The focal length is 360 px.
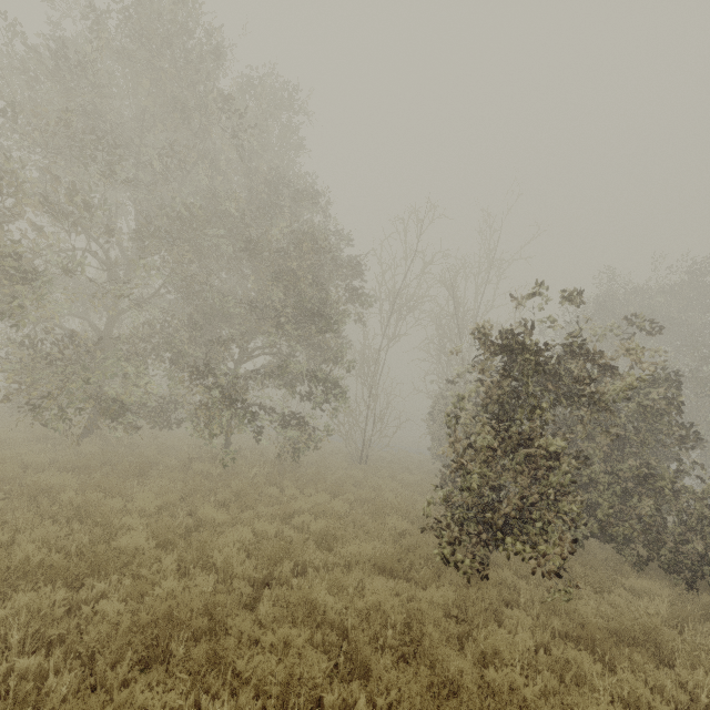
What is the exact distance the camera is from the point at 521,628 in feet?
18.2

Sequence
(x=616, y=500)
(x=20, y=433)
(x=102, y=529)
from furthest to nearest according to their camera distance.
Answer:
(x=20, y=433) → (x=616, y=500) → (x=102, y=529)

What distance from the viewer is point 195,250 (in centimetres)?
1268

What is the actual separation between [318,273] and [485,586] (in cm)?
1186

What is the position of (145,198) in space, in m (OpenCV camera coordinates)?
(-7.57, -5.68, 12.85)

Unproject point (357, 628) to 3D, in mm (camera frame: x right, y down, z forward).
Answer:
(38, 3746, 4863)

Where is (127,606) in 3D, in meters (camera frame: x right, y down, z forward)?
(-2.90, 3.20, 4.52)

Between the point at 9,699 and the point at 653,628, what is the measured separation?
26.7ft

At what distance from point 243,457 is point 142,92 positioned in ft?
41.0

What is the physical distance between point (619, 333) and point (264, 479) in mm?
10700

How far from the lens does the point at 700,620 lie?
7.04m

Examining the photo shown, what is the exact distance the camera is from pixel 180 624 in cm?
422

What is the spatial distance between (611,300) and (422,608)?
64.9ft

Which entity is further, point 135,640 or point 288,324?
point 288,324

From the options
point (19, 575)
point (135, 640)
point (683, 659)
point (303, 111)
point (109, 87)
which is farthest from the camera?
point (303, 111)

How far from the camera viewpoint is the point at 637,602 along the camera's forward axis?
7.11 meters

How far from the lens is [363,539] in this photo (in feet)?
26.2

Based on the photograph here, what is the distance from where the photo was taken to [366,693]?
146 inches

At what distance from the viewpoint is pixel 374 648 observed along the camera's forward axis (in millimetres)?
4711

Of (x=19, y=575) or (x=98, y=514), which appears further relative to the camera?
(x=98, y=514)

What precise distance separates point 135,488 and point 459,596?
306 inches

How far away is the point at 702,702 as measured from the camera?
4.36m

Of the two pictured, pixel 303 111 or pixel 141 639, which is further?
pixel 303 111
